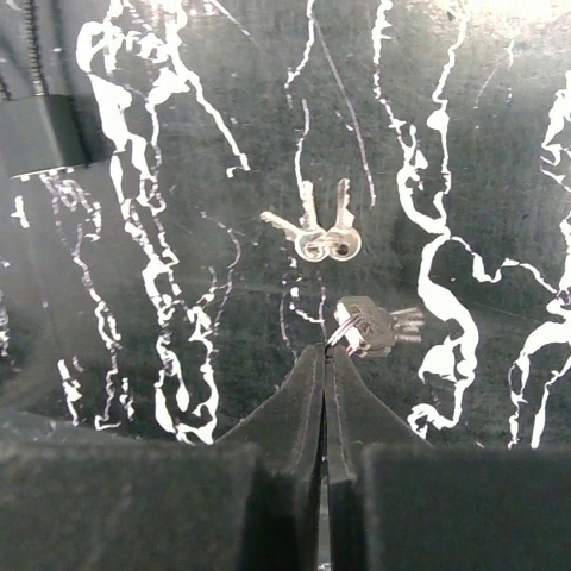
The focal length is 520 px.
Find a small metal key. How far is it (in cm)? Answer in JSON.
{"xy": [374, 327], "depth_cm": 22.2}
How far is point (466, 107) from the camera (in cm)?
17.9
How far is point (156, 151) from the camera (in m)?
0.225
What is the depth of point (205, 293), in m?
0.245
